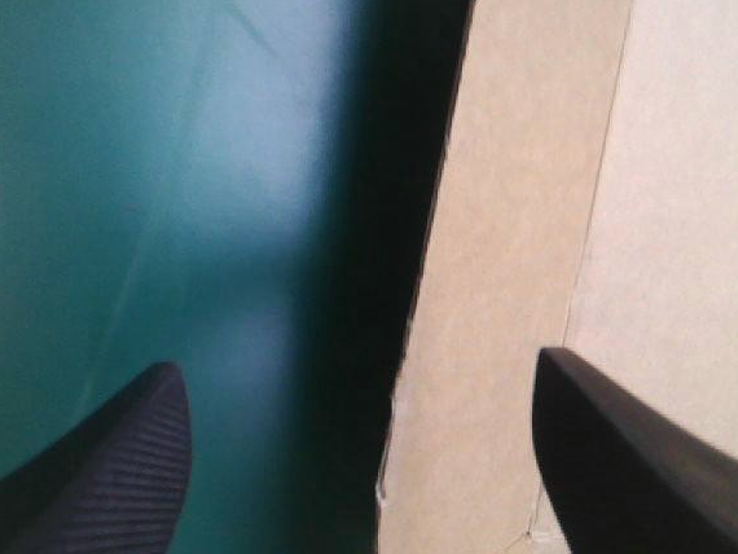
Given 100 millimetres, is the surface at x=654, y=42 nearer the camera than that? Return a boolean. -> false
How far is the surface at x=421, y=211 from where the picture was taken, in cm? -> 20.6
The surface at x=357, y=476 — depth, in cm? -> 21.5
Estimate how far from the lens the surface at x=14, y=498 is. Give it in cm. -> 7.5
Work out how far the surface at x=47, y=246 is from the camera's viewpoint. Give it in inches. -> 6.7
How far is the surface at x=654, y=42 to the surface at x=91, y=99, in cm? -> 18.6
